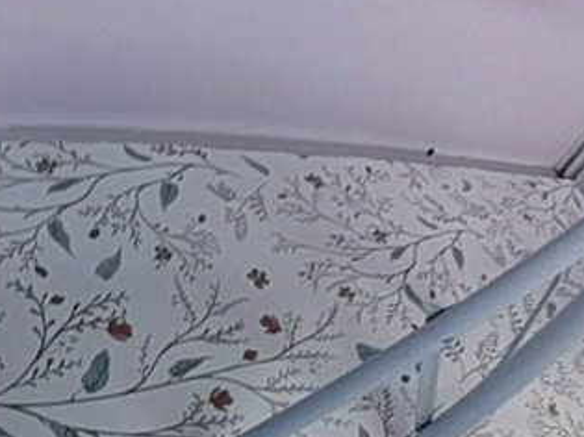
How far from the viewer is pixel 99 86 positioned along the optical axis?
1.573 feet

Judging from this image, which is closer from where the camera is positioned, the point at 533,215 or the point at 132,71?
the point at 132,71

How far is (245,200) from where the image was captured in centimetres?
50.6

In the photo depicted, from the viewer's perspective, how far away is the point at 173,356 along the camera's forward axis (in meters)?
0.371

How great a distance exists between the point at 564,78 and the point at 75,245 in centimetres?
63.4

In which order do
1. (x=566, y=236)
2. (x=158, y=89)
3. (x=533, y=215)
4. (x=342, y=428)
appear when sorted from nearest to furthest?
(x=566, y=236), (x=342, y=428), (x=158, y=89), (x=533, y=215)

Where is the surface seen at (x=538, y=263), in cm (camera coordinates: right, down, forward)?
(10.1, 1.7, 24.6)

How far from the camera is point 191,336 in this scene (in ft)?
1.275

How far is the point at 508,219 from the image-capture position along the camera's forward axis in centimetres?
68.8

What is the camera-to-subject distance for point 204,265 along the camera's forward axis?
0.435 m

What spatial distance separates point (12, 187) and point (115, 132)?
12.0cm

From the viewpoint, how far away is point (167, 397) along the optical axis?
0.350 metres

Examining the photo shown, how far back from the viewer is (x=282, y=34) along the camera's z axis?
523mm

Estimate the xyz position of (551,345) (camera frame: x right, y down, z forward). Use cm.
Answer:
(13.4, 6.2, 30.2)

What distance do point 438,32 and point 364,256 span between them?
0.242 metres

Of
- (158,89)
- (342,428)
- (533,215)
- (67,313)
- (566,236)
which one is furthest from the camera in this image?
(533,215)

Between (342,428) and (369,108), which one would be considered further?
(369,108)

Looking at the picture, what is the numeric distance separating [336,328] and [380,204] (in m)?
0.174

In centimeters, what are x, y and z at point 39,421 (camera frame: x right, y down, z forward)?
(-13.1, 10.7, 30.2)

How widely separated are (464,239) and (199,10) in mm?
335

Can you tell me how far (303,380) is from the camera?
40.4cm

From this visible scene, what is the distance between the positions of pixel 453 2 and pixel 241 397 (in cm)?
41.7

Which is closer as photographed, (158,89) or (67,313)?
(67,313)
